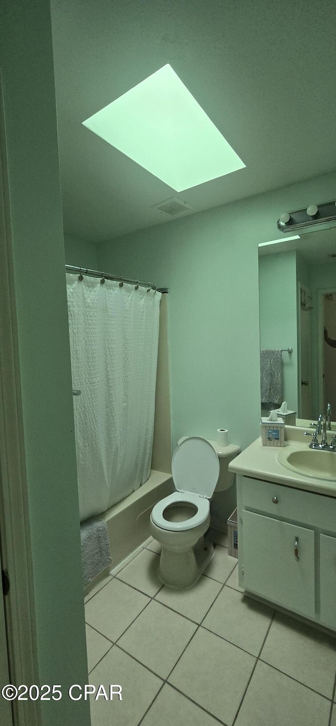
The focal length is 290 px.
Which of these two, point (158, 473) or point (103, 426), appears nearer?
point (103, 426)

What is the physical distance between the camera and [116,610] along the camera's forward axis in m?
1.61

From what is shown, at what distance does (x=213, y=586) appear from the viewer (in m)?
1.75

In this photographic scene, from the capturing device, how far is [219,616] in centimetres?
155

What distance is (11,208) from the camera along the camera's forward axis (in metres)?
0.66

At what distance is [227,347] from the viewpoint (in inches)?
84.4

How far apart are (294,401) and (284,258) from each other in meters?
0.92

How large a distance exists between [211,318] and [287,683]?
1948 millimetres

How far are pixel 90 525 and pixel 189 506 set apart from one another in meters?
0.67

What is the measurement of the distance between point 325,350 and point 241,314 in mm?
585

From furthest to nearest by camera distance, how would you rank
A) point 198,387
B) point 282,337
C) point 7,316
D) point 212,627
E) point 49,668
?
point 198,387
point 282,337
point 212,627
point 49,668
point 7,316

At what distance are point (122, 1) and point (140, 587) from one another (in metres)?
2.56

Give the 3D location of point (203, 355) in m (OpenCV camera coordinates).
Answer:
(0.28, -0.06, 2.26)

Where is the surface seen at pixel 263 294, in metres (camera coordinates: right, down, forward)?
(0.64, -0.46, 1.96)

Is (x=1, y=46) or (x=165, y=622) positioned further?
(x=165, y=622)

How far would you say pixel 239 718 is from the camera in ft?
3.71

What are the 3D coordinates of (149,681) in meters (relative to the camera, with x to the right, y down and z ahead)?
(-0.08, 1.37, 1.26)

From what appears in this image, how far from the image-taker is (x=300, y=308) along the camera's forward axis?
183 centimetres

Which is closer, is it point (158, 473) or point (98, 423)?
point (98, 423)

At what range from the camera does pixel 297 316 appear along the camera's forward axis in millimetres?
1841

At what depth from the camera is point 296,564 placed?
1.43 m

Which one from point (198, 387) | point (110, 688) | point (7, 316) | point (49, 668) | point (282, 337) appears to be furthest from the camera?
point (198, 387)

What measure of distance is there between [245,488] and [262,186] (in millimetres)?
1795
